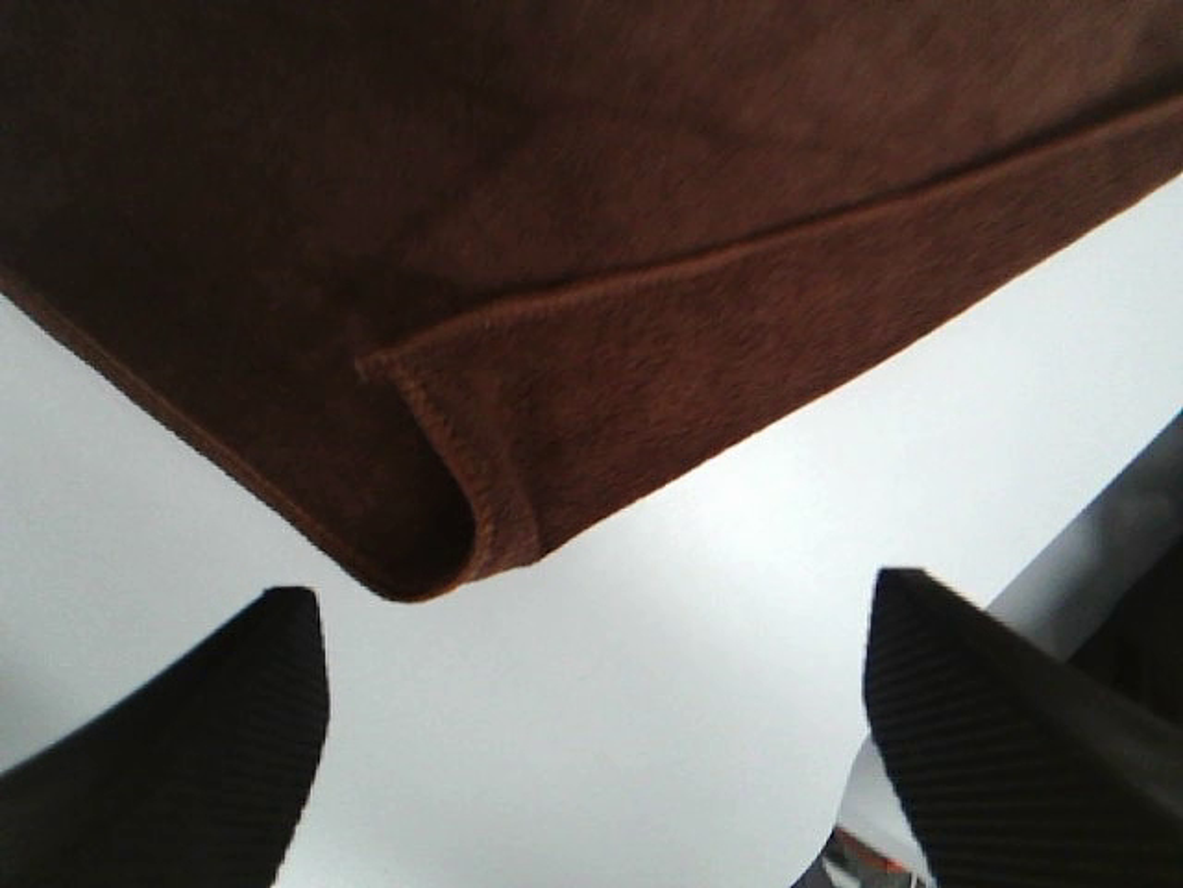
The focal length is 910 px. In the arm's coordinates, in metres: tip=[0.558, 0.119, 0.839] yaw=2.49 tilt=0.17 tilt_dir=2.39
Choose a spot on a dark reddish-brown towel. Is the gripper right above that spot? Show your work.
Dark reddish-brown towel: pixel (453, 269)
Where the gripper would land: (510, 388)
Error right in the picture ≈ -0.011 m
Error up in the picture ≈ 0.026 m
Picture right, in the arm's axes = (cos(yaw), sin(yaw)) = (cos(2.49), sin(2.49)) = (-0.795, 0.606)
Picture up, in the arm's axes = (-sin(yaw), cos(yaw)) = (-0.606, -0.795)
Move = error right * picture right + error up * picture up = -0.011 * (-0.795, 0.606) + 0.026 * (-0.606, -0.795) = (-0.007, -0.027) m
Goal = tip + move = (0.558, 0.119) + (-0.007, -0.027) = (0.551, 0.092) m
Distance to move = sqrt((-0.007)^2 + (-0.027)^2) = 0.028 m
Lined up (within 0.02 m)? 0.028 >= 0.02, so no
